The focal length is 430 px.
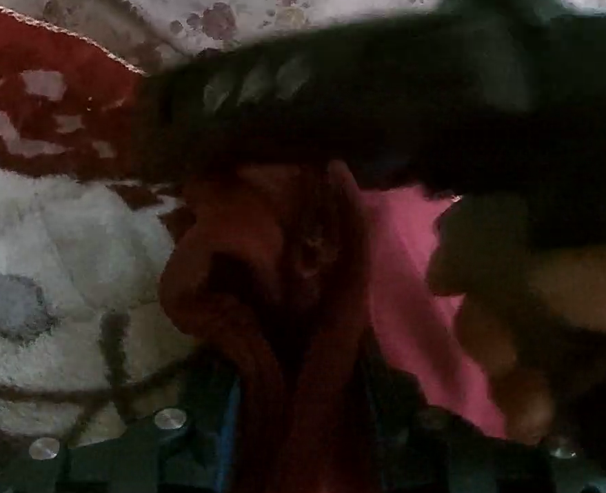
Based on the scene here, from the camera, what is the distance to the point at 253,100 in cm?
8.4

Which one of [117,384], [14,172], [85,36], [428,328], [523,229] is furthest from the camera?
[85,36]

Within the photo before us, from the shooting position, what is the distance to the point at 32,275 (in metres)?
0.126

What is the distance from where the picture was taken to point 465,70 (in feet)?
0.214

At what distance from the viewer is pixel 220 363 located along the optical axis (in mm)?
103

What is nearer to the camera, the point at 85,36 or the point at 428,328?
the point at 428,328

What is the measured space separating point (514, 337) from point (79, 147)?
19.3 cm

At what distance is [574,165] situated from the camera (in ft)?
0.212

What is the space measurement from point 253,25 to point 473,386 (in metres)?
0.251

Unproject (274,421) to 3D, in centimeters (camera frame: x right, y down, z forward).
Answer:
(-0.7, 4.6, 10.4)

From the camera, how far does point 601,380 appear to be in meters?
0.083

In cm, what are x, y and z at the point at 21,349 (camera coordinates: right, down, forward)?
(-8.8, 3.3, 10.9)

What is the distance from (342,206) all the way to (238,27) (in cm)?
19.2

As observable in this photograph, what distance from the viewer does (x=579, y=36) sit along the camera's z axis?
0.058 m

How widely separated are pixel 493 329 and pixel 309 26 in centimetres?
23.8

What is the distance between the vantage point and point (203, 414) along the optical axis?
8.5cm

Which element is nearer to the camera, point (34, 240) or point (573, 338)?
point (573, 338)
